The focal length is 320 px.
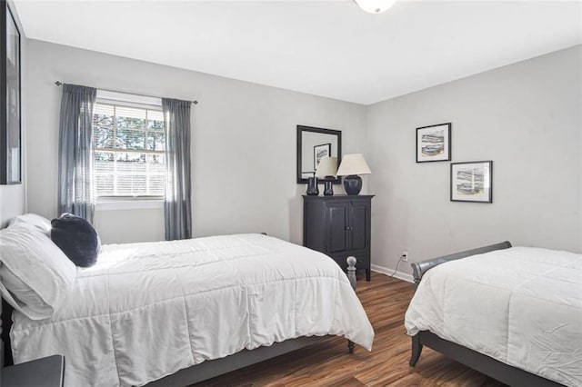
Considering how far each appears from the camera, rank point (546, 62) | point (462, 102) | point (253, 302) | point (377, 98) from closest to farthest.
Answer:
point (253, 302) < point (546, 62) < point (462, 102) < point (377, 98)

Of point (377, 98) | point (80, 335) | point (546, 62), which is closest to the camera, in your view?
point (80, 335)

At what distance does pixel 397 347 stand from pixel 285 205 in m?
2.16

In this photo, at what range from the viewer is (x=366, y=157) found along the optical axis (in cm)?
496

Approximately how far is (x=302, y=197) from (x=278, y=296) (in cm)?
232

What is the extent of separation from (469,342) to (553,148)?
2157 mm

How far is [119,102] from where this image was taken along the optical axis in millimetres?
3139

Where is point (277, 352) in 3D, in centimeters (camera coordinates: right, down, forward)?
(-9, 107, 213)

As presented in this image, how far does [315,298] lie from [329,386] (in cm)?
54

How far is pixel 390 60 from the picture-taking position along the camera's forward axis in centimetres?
320

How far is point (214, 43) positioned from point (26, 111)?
1.69 meters

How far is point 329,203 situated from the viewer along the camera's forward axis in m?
3.98

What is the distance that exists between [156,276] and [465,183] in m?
3.35

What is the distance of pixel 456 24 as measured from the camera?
2473 mm

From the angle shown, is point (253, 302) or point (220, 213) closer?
point (253, 302)

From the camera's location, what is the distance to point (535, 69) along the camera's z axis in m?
3.07

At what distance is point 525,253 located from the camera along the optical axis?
8.32 feet

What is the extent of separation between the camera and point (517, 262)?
7.46 ft

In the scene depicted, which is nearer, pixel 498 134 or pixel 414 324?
pixel 414 324

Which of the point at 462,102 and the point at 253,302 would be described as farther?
the point at 462,102

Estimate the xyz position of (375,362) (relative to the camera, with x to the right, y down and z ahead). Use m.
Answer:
(0.61, 1.24, 2.32)

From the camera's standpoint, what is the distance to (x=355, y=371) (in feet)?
7.26

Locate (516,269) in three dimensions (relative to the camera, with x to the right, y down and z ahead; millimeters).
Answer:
(1470, 496, 2082)
